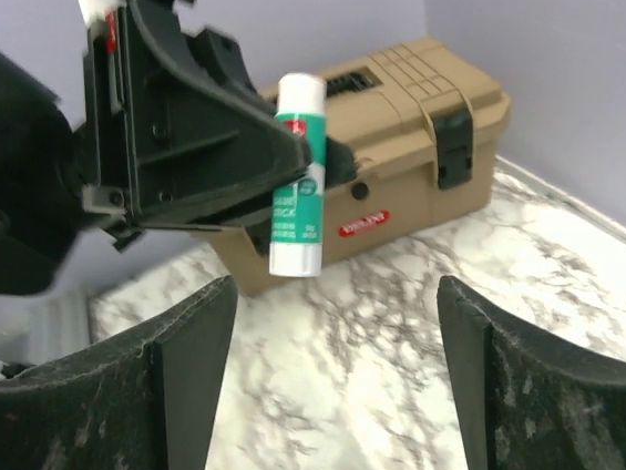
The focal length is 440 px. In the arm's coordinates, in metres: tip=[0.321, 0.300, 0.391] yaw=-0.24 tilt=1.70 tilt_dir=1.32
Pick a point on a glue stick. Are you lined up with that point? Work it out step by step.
Glue stick: pixel (298, 202)
Going straight down, the gripper lands: below the image
Offset right in the image ≈ -0.012 m
Offset up in the image ≈ 0.027 m
Image right, in the arm's axes = (cos(yaw), sin(yaw)) = (cos(-0.24), sin(-0.24)) = (0.971, -0.238)
Image up, in the arm's axes = (-sin(yaw), cos(yaw)) = (0.238, 0.971)
Move = offset right × image right + offset up × image up = -0.012 × (0.971, -0.238) + 0.027 × (0.238, 0.971) = (-0.005, 0.029) m
New position = tip + move = (0.321, 0.300) + (-0.005, 0.029) = (0.316, 0.329) m
Distance to move = √((-0.005)² + 0.029²) = 0.029 m
Lined up (within 0.02 m)? 0.029 ≥ 0.02, so no
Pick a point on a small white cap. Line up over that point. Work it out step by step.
Small white cap: pixel (300, 91)
Going straight down, the gripper lands: below the image
Offset right in the image ≈ -0.007 m
Offset up in the image ≈ 0.053 m
Image right, in the arm's axes = (cos(yaw), sin(yaw)) = (cos(-0.24), sin(-0.24)) = (0.971, -0.238)
Image up, in the arm's axes = (-sin(yaw), cos(yaw)) = (0.238, 0.971)
Move = offset right × image right + offset up × image up = -0.007 × (0.971, -0.238) + 0.053 × (0.238, 0.971) = (0.006, 0.053) m
New position = tip + move = (0.321, 0.300) + (0.006, 0.053) = (0.327, 0.353) m
Distance to move = √(0.006² + 0.053²) = 0.053 m
Lined up before moving (within 0.02 m)? 0.053 ≥ 0.02, so no
